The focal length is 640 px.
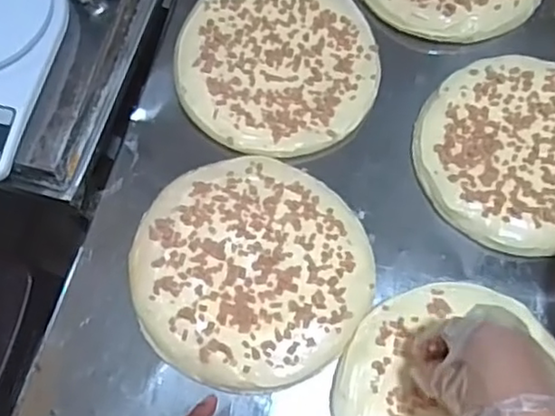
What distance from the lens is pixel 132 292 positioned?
537 millimetres

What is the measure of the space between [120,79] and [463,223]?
34.4cm

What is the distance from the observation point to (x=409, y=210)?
593 millimetres

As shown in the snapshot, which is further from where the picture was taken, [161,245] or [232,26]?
[232,26]

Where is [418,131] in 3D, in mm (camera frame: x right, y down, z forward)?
(134, -73, 609)

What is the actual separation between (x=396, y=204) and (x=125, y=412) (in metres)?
0.300

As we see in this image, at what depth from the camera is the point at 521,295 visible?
568 millimetres

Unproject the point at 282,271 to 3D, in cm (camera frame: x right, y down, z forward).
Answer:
(0.4, 5.4, 54.1)

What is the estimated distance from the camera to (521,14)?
0.644 meters

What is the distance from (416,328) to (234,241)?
0.165m

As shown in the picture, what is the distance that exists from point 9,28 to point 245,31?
8.73 inches

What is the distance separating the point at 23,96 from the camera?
52.9 centimetres

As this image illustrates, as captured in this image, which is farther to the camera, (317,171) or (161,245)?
(317,171)

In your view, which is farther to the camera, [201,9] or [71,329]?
[201,9]

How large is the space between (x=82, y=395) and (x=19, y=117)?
9.33 inches

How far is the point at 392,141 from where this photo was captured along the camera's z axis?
0.614 metres

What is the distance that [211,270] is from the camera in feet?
1.753

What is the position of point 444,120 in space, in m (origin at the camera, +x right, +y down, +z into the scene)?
(0.158, -0.083, 0.605)

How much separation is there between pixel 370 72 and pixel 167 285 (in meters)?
0.288

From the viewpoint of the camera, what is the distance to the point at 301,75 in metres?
0.625

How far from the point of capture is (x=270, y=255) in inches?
21.41
